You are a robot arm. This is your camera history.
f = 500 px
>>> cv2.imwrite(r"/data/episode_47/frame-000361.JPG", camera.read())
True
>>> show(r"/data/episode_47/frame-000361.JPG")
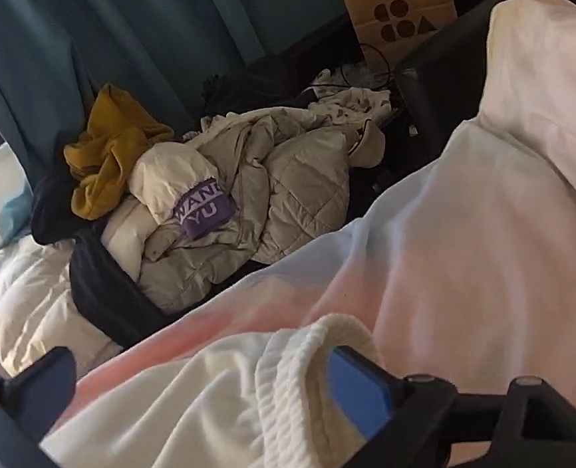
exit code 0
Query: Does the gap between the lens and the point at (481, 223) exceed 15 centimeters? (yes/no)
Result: Yes.
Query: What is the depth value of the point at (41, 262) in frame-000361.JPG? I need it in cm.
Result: 95.1 centimeters.
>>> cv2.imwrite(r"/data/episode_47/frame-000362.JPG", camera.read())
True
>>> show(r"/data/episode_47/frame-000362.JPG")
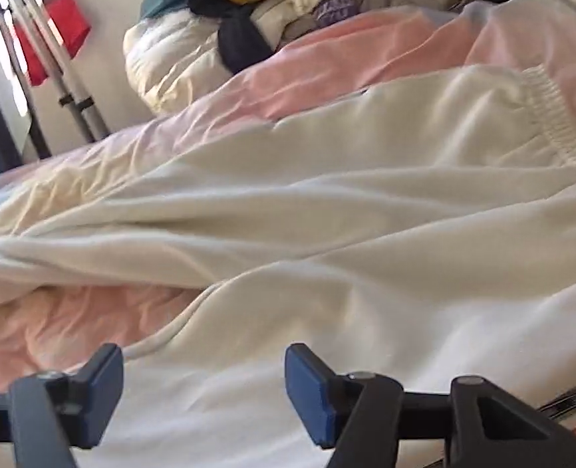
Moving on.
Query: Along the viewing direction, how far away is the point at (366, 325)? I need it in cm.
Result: 32.6 centimeters.
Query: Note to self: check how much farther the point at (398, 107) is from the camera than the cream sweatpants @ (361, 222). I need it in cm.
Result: 6.8 centimeters.
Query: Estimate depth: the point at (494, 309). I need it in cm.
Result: 31.5 centimeters.
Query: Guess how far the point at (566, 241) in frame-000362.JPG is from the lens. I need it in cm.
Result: 31.0 centimeters.
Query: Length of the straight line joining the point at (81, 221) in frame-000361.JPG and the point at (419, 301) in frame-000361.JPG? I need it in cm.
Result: 84.5 centimeters.
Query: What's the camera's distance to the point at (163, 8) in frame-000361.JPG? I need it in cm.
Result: 122.7 centimeters.
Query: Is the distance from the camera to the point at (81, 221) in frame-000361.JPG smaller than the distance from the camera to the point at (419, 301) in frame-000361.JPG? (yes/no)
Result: No.
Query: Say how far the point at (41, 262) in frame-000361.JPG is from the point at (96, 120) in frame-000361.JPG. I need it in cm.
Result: 34.4 centimeters.
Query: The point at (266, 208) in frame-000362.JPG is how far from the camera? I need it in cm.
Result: 42.4 centimeters.
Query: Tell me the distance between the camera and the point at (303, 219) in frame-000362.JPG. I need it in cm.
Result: 41.4 centimeters.
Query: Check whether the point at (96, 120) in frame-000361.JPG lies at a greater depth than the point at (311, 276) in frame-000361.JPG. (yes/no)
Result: Yes.
